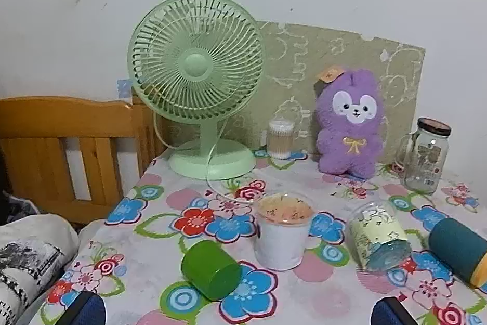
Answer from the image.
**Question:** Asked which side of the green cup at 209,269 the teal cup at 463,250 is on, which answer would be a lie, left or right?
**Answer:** Left.

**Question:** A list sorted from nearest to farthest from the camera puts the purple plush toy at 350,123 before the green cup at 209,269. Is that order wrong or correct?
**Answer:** Wrong.

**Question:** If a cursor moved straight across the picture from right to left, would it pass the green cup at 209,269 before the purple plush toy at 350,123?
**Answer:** No.

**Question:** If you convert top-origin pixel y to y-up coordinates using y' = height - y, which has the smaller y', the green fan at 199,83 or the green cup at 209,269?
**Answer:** The green cup.

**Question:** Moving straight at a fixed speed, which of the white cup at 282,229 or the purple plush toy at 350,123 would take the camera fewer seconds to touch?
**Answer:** The white cup.

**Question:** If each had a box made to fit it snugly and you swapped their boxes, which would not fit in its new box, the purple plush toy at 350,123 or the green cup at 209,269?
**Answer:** The purple plush toy.

